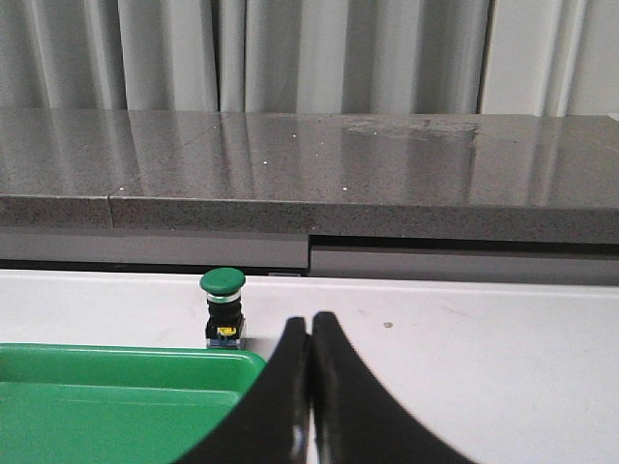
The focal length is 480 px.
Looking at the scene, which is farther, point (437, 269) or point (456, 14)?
point (456, 14)

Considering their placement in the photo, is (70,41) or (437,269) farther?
(70,41)

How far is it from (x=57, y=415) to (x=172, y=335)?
0.118 meters

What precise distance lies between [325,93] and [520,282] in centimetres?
69.7

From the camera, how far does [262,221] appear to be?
21.04 inches

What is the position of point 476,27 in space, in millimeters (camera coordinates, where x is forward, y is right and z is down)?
(1023, 362, -412)

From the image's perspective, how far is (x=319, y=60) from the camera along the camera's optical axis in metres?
1.095

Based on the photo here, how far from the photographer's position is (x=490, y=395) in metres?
0.384

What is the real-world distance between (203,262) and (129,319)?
0.118 m

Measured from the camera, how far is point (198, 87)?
1.106 meters

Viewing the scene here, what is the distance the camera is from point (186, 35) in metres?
1.067

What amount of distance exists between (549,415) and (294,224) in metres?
0.297

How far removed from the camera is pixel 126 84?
111.9 cm

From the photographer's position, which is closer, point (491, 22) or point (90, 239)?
point (90, 239)

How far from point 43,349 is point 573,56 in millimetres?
1081

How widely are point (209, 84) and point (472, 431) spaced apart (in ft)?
3.123

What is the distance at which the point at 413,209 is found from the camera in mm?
515

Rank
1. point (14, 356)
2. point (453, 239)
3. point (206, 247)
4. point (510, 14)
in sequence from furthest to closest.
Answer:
point (510, 14), point (206, 247), point (453, 239), point (14, 356)

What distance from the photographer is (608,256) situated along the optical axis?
53.8 cm

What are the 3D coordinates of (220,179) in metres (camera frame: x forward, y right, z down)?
(0.605, -0.110, -0.053)

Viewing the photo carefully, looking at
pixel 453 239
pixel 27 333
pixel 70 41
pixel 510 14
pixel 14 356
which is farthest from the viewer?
pixel 70 41

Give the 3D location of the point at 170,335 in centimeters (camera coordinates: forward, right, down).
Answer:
(45.9, -13.0, 11.1)

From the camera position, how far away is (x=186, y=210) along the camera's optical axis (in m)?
0.536
